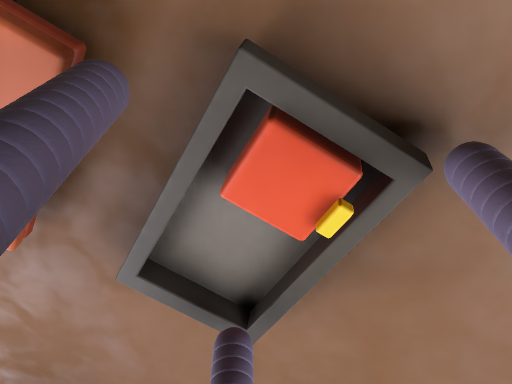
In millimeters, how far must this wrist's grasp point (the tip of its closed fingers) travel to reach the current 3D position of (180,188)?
33

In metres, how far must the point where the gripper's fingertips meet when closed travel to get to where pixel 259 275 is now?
0.050

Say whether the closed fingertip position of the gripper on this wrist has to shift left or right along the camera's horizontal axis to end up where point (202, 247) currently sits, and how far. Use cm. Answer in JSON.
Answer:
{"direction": "left", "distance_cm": 2.9}

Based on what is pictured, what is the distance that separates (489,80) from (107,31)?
127mm

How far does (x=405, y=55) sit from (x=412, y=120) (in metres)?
0.023

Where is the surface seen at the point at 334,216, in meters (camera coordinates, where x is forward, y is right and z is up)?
(0.129, 0.026, -0.008)

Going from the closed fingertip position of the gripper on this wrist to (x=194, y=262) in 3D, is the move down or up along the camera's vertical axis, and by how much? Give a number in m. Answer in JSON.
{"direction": "down", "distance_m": 0.027}

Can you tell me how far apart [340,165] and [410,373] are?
14.7 centimetres

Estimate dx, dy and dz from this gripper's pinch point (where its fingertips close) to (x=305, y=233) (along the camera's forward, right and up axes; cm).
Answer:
(0.1, 1.3, -0.9)

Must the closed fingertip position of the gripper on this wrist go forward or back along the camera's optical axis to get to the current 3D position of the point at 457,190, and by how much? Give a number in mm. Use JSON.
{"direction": "back", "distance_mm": 22}

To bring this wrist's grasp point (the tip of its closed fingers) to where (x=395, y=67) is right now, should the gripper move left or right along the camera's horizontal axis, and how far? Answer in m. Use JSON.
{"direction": "right", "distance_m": 0.040}

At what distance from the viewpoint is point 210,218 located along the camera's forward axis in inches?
6.49

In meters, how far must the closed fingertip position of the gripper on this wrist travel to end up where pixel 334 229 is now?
0.024

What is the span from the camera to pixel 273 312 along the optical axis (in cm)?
17.3

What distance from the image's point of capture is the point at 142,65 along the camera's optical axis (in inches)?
5.48

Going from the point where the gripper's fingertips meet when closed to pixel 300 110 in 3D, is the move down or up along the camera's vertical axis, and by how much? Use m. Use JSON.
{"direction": "up", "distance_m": 0.031}

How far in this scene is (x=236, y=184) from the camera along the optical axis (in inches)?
5.29

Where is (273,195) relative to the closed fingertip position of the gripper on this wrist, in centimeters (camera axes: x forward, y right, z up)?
(-0.6, 0.1, 0.4)

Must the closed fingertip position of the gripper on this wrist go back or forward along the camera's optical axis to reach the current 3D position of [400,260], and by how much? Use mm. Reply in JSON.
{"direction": "forward", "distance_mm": 29}

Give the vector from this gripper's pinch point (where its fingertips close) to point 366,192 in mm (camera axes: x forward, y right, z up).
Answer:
(2, 35, 5)
